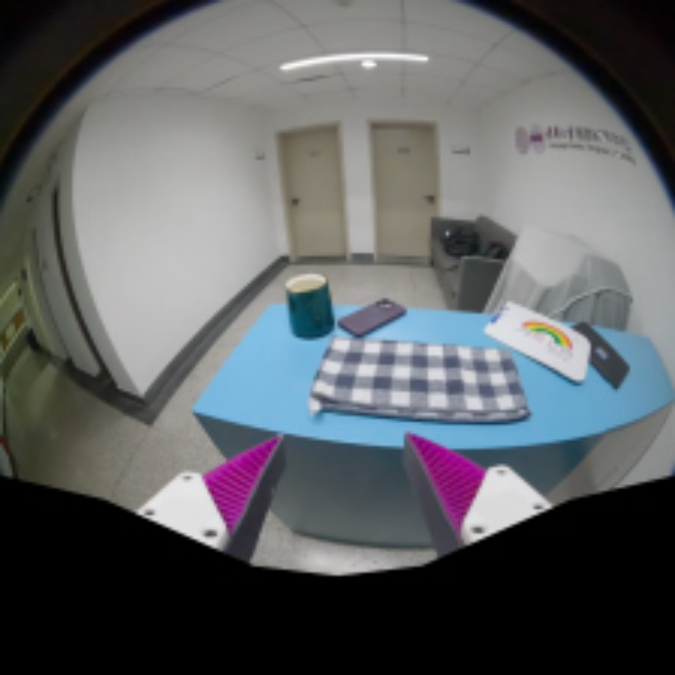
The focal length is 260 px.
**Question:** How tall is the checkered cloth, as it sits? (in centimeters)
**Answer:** roughly 2.2 centimetres

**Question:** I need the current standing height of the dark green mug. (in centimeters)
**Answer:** roughly 12.0 centimetres

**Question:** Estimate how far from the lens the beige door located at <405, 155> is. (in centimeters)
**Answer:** roughly 294.3 centimetres

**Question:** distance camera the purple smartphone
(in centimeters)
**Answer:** roughly 62.8 centimetres

